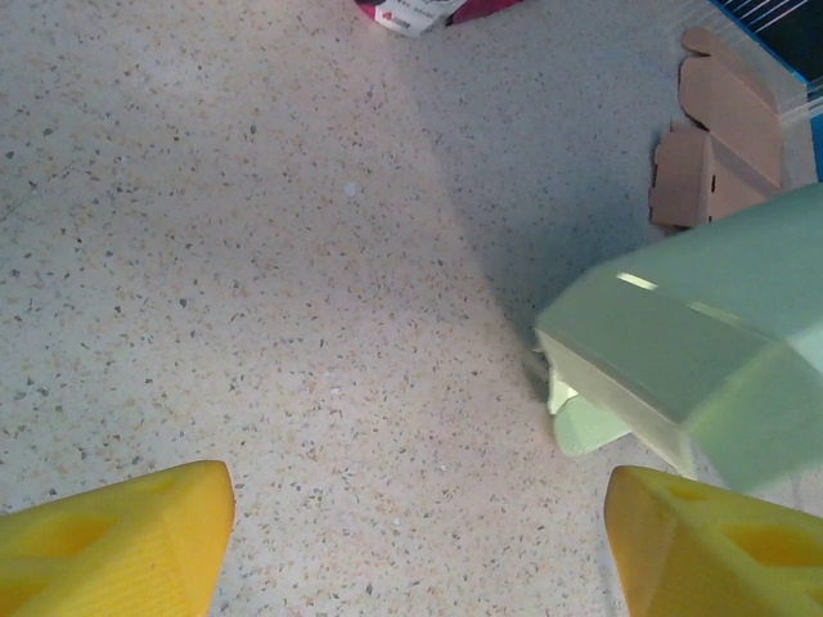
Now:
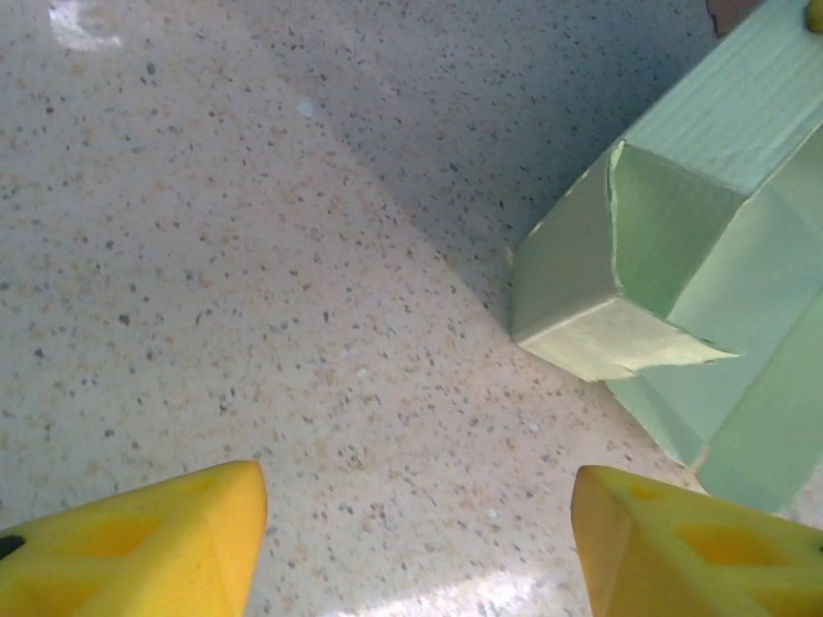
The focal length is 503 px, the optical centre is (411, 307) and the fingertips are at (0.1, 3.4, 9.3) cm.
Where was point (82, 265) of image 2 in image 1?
[166, 255]
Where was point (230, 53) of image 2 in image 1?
[310, 134]
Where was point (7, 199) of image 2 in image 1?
[128, 193]
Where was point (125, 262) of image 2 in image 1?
[195, 262]
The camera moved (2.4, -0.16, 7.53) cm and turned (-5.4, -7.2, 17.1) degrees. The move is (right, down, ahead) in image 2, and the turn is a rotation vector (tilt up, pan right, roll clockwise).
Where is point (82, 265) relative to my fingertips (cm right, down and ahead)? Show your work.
In image 1: (166, 255)
Lens distortion: small
With the camera's turn undone = (166, 255) rotated by (5.4, 7.2, -17.1) degrees = (227, 274)
Parallax in x = 227 - 82 = 145 px
Pixels from centre = 227 - 411 = -184 px
Depth = (focal length · move right - pixels from centre · move ahead) / parallax = (503 · 2.4 - (-184) · 7.53) / 145 = (1207.2 - (-1385.52)) / 145 = 2592.72 / 145 = 17.9 cm
Right of the camera ≈ -11.9 cm
Down from the camera ≈ -1.5 cm
From the fingertips = (right, down, depth) - fingertips = (-11.9, -1.5, 17.9) - (0.1, 3.4, 9.3) = (-12.0, -4.9, 8.6) cm
If I closed now, would that point be between the fingertips? no
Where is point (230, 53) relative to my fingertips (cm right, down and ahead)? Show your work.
In image 1: (310, 134)
Lens distortion: small
With the camera's turn undone = (310, 134) rotated by (5.4, 7.2, -17.1) degrees = (318, 114)
Parallax in x = 318 - 230 = 88 px
Pixels from centre = 318 - 411 = -93 px
Depth = (focal length · move right - pixels from centre · move ahead) / parallax = (503 · 2.4 - (-93) · 7.53) / 88 = (1207.2 - (-700.29)) / 88 = 1907.49 / 88 = 21.7 cm
Right of the camera ≈ -7.9 cm
Down from the camera ≈ -11.1 cm
From the fingertips = (right, down, depth) - fingertips = (-7.9, -11.1, 21.7) - (0.1, 3.4, 9.3) = (-8.0, -14.5, 12.4) cm
If I closed now, would that point be between the fingertips? no
